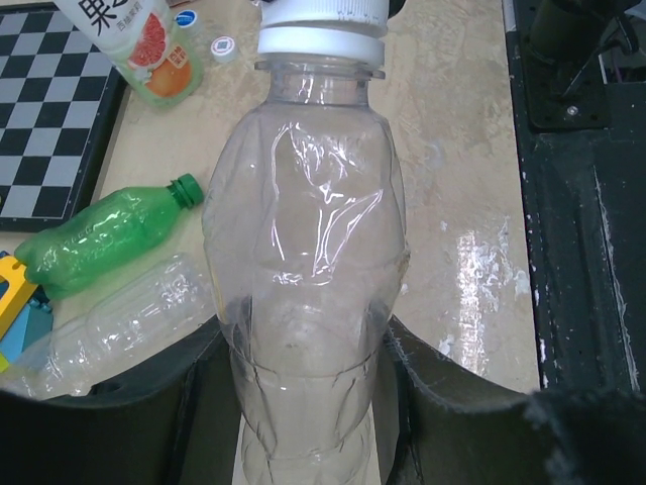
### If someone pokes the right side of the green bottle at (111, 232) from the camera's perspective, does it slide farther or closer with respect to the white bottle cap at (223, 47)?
farther

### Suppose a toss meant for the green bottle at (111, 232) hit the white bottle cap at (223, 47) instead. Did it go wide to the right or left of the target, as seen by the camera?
right

